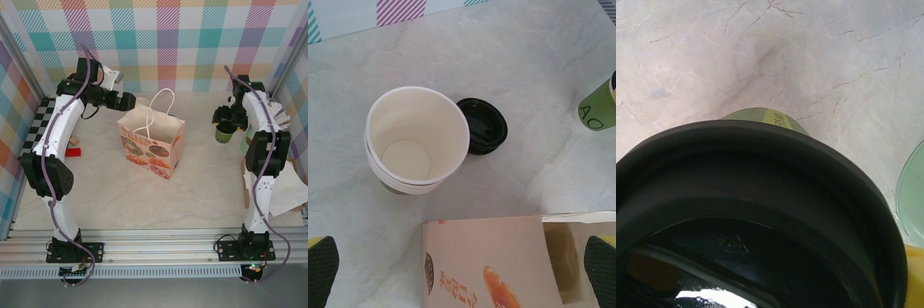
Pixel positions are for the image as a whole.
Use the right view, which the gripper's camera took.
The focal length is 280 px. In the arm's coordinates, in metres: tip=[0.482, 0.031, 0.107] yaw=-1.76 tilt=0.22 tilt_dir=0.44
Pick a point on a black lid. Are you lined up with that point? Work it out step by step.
Black lid: pixel (746, 213)
Where the gripper would land: (733, 255)
Error right in the image ≈ 0.007 m
Error up in the image ≈ 0.033 m
Image right, in the arm's axes = (cos(yaw), sin(yaw)) = (cos(-1.76), sin(-1.76)) = (-0.188, -0.982)
Image up, in the arm's axes = (-sin(yaw), cos(yaw)) = (0.982, -0.188)
Move = error right × image right + error up × image up = 0.007 × (-0.188, -0.982) + 0.033 × (0.982, -0.188) = (0.031, -0.013) m
Goal = tip + move = (0.482, 0.031) + (0.031, -0.013) = (0.513, 0.018) m
Distance to move = √(0.031² + (-0.013)²) = 0.034 m
Lined up (within 0.02 m)? 0.034 ≥ 0.02, so no
